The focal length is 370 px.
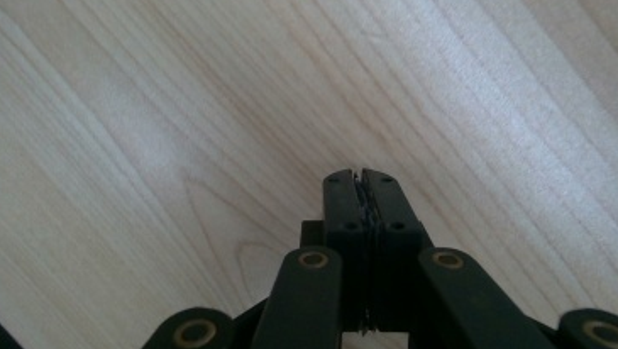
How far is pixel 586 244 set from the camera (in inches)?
4.17

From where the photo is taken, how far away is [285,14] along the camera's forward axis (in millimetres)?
110

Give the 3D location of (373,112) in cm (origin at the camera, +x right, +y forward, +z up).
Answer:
(1.9, 11.0, 1.9)

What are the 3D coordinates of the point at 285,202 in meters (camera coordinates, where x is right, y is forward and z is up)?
(-0.007, 0.119, -0.009)

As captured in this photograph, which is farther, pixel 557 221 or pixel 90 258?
pixel 90 258

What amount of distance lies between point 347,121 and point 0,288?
14.5cm

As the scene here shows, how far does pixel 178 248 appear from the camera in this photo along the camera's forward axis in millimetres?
128

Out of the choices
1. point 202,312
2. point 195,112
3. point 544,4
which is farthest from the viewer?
point 195,112

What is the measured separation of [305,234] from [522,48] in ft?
0.26

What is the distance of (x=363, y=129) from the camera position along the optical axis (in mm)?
112

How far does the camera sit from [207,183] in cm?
12.3

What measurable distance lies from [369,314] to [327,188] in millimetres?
30

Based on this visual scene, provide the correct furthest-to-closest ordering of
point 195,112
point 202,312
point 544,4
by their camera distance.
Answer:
1. point 195,112
2. point 544,4
3. point 202,312

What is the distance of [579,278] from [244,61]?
12.2 centimetres

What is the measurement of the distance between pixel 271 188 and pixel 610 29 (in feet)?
0.35

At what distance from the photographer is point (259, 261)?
0.12 metres

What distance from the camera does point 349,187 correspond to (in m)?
0.09

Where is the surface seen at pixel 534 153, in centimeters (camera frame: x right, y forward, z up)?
(6.6, 10.4, 0.6)

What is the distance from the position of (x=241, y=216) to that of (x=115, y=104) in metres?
0.06

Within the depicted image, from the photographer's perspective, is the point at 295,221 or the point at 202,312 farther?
the point at 295,221

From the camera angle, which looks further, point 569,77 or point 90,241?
point 90,241

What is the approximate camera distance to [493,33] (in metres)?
0.10

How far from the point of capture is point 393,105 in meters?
0.11
